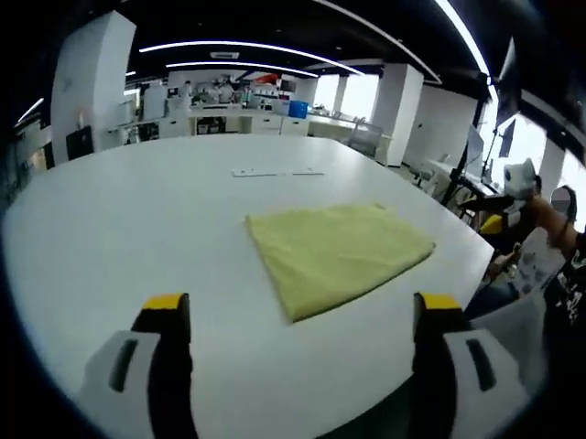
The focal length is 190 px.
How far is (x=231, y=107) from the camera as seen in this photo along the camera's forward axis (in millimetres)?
3799

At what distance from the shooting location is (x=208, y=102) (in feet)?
13.29

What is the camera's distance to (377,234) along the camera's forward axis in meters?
0.39

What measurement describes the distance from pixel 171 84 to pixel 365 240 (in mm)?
6964

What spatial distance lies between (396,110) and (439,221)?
4.13m

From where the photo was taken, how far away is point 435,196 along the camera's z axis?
97.67 inches

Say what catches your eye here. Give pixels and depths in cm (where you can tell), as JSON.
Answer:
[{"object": "white table", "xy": [110, 219]}, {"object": "yellow garment", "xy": [334, 253], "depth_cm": 32.6}]

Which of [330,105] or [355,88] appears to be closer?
[355,88]

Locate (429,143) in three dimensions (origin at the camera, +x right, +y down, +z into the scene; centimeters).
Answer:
(325.3, -187.2, 383.9)

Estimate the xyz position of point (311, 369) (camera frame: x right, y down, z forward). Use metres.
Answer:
(0.013, 0.164, 0.163)

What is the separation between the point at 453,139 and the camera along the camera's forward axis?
3.25m

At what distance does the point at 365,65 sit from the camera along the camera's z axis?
163.02 inches

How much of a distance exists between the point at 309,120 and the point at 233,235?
8.265 ft

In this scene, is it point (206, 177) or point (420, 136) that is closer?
point (206, 177)

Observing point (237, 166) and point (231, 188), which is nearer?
point (231, 188)

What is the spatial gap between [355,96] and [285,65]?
9.248ft

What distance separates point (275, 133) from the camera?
7.605 ft

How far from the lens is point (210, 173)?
1.691ft
